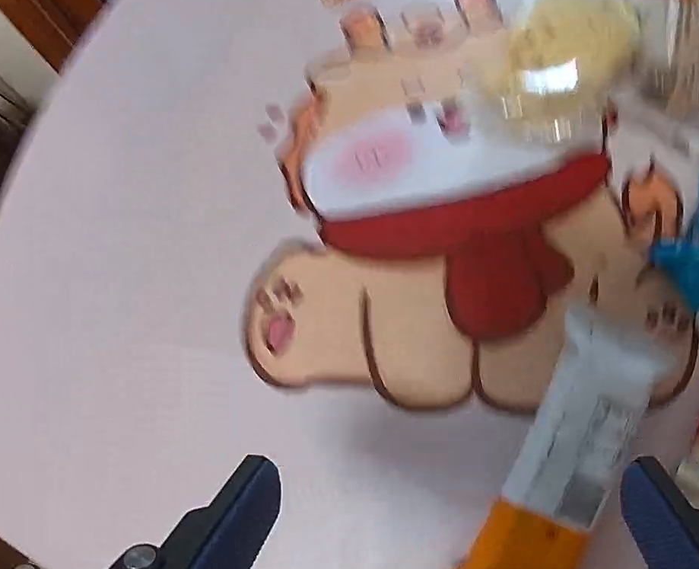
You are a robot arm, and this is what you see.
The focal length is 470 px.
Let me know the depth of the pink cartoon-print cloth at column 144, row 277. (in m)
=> approximately 0.233 m
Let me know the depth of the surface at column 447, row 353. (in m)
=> approximately 0.183 m
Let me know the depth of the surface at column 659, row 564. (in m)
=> approximately 0.067 m
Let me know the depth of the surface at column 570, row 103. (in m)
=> approximately 0.183 m
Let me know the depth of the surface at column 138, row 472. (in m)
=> approximately 0.200 m
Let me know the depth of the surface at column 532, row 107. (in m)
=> approximately 0.188 m
